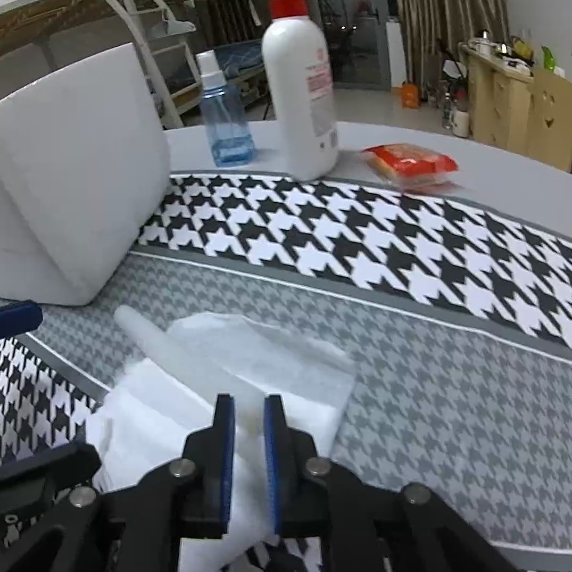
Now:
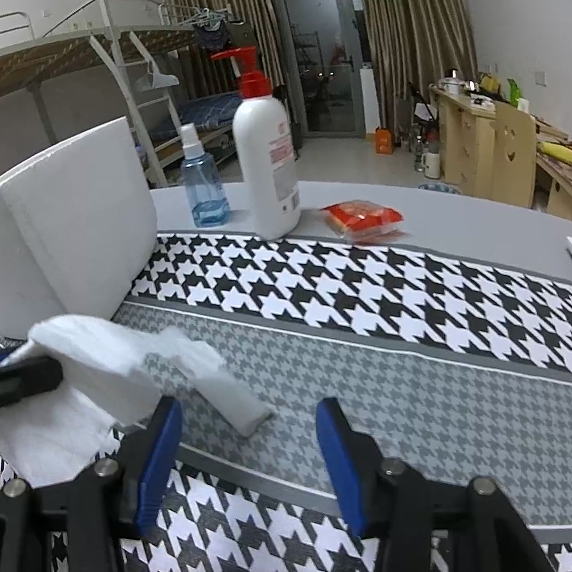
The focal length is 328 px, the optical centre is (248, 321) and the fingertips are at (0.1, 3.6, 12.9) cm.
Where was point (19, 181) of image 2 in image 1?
out of view
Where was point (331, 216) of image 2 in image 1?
[376, 159]
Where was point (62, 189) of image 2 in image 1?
[52, 122]
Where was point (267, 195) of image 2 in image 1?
[303, 128]
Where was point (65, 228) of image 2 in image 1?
[56, 167]
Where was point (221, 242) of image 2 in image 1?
[245, 183]
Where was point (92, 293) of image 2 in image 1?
[90, 244]
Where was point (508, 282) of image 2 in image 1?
out of view
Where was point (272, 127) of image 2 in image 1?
[309, 51]
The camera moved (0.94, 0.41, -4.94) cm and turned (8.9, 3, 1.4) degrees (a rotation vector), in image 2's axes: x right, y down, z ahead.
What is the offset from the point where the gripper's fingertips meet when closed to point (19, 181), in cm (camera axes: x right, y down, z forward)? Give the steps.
Match in image 1: out of view, so can't triangulate
Depth: about 17.0 cm
Right of the camera: about -15.8 cm
Down from the camera: about -9.6 cm
From the fingertips = (right, down, depth) - fingertips = (-15.8, -9.6, 17.0) - (0.1, 3.6, 12.9) = (-15.9, -13.2, 4.1) cm
Would the fingertips close on that exact spot? no
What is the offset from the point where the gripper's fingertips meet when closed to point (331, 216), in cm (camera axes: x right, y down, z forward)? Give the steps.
Match in image 1: (376, 159)
Lens distortion: too large to triangulate
Depth: about 32.3 cm
Right of the camera: about 8.7 cm
Down from the camera: about -10.9 cm
From the fingertips = (right, down, depth) - fingertips = (8.7, -10.9, 32.3) - (0.1, 3.6, 12.9) = (8.6, -14.5, 19.4) cm
Would the fingertips close on that exact spot? no
